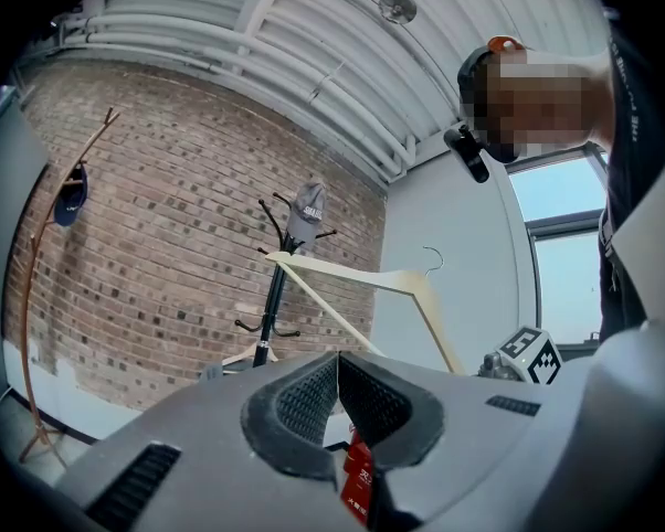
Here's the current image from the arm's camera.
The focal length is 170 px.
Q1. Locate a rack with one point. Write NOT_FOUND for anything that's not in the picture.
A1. x=272, y=297

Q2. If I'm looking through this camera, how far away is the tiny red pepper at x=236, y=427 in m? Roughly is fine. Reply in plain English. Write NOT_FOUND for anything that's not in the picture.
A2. NOT_FOUND

